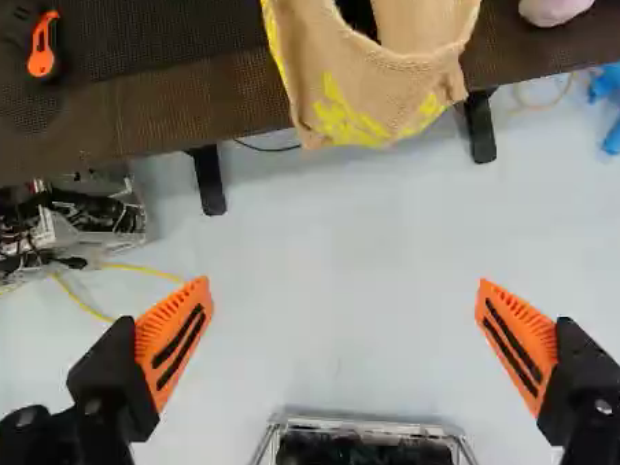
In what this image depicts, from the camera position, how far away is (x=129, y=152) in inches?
17.85

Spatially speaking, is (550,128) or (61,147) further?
(550,128)

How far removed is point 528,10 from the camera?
0.358m

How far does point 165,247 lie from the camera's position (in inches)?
44.62

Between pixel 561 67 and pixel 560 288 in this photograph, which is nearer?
pixel 561 67

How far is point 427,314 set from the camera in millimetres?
984

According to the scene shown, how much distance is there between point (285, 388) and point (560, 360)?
1046 mm

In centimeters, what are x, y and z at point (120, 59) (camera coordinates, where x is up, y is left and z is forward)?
(23.2, 25.3, 45.9)

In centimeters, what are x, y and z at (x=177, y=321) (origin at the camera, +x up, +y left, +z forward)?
(-3.9, 5.6, 15.1)

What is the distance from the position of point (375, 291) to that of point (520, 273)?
0.445 meters

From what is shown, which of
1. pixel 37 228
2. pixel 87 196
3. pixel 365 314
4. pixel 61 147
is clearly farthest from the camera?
pixel 365 314

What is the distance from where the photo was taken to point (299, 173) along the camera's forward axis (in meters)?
1.074

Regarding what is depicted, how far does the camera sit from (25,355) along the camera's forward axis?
1189 millimetres

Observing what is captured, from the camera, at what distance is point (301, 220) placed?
3.497ft

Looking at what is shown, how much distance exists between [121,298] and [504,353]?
4.043ft

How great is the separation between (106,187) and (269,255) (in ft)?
1.589

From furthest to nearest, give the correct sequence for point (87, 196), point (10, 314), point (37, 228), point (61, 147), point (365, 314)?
1. point (10, 314)
2. point (365, 314)
3. point (87, 196)
4. point (37, 228)
5. point (61, 147)

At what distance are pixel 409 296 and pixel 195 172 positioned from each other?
0.777m

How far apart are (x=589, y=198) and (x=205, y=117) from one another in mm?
1099

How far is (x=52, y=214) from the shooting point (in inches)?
29.10

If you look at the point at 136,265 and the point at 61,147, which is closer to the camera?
the point at 61,147

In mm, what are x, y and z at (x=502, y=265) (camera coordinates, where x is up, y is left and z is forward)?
(-103, -589, 950)

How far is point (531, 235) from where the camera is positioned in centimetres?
93.9
